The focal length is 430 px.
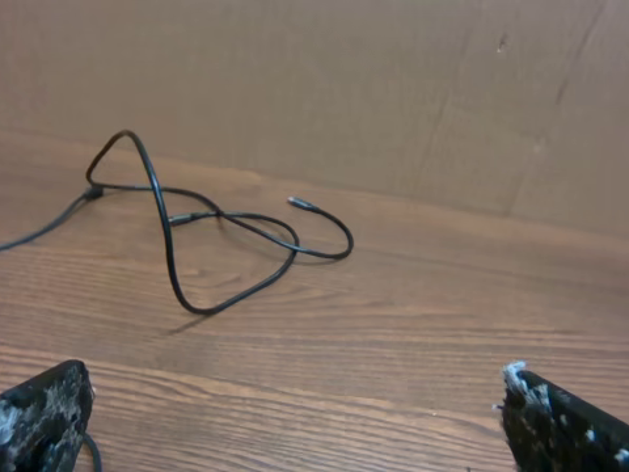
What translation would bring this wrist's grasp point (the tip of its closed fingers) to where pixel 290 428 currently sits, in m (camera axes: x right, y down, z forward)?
(-0.012, 0.090, 0.177)

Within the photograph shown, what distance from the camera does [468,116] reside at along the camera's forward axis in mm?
577

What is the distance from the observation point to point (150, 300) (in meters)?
0.348

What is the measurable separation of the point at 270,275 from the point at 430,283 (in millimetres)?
169

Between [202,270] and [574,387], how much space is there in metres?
0.336

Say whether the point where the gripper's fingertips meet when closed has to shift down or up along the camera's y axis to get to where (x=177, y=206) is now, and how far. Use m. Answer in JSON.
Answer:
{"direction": "up", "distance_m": 0.068}

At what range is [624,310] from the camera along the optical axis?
1.549 ft

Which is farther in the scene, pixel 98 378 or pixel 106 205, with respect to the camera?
pixel 106 205

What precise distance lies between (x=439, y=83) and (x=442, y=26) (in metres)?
0.067

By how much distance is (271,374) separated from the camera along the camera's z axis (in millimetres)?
307

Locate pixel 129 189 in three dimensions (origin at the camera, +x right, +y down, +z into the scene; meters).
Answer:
(-0.223, -0.056, 0.505)

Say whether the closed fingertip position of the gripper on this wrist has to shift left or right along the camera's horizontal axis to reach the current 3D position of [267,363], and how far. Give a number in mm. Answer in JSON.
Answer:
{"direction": "left", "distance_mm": 31}

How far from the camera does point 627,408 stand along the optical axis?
0.343 m

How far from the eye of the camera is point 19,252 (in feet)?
1.214

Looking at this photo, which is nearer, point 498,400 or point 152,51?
point 498,400

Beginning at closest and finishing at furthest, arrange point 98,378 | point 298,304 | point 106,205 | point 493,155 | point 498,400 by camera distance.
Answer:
point 98,378 → point 498,400 → point 298,304 → point 106,205 → point 493,155

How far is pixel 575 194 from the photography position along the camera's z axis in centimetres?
62.8

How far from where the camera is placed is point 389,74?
55.3cm

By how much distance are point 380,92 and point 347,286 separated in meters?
0.285

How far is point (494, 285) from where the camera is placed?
1.537ft

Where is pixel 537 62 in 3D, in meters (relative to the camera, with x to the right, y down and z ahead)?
(0.283, -0.220, 0.543)

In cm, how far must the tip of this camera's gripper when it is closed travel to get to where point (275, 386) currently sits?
21.7

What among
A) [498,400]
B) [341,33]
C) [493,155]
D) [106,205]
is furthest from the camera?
[493,155]

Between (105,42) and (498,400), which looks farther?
(105,42)

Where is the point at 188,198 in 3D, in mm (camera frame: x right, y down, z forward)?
(-154, -45, 512)

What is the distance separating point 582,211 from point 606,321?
0.253 m

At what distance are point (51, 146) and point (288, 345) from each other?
465 mm
